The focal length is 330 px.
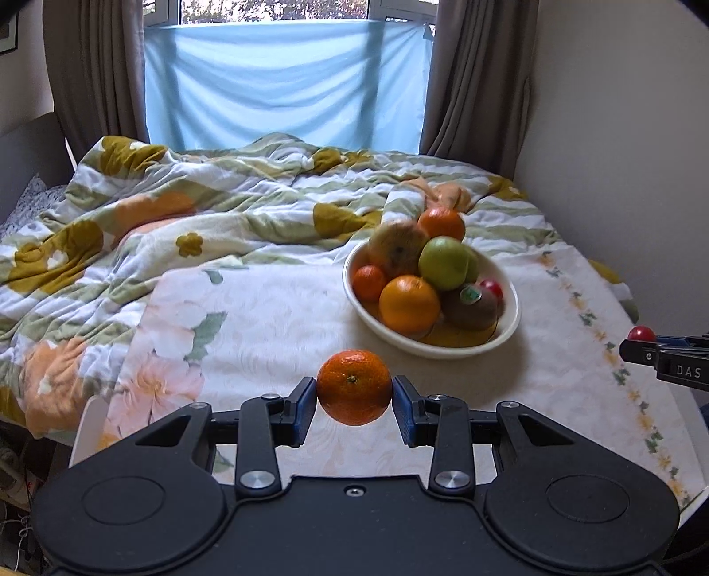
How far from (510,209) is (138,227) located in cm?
108.8

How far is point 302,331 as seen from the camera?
32.2cm

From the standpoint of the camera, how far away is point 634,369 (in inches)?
12.13

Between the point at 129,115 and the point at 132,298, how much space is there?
100.2 cm

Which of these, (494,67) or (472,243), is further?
(494,67)

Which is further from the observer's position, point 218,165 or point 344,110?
point 344,110

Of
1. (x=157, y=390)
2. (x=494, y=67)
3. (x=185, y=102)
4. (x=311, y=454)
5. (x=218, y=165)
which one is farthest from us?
(x=185, y=102)

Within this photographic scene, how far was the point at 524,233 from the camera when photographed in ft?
2.767

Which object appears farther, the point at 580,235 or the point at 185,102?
the point at 185,102

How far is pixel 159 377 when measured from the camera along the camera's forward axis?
0.266 m

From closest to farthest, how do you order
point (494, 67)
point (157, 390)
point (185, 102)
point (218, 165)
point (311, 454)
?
point (311, 454) < point (157, 390) < point (218, 165) < point (494, 67) < point (185, 102)

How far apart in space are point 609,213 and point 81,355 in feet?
4.667

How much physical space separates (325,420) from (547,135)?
1.338 m

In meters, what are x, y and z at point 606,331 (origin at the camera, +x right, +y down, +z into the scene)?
(0.341, 0.030, 0.355)

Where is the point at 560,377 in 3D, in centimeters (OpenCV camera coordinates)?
(21.9, 7.3, 30.0)

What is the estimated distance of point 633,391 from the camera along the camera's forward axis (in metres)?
0.285

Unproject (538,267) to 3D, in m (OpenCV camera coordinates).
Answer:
(0.277, -0.063, 0.445)

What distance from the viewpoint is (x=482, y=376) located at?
0.977ft

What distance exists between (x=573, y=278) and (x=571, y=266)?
2.8 cm

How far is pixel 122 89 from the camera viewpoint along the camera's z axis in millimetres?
859

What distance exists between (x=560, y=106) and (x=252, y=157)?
3.774 ft

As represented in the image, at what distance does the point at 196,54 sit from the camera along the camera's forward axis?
98.1cm

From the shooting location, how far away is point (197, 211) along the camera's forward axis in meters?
0.783
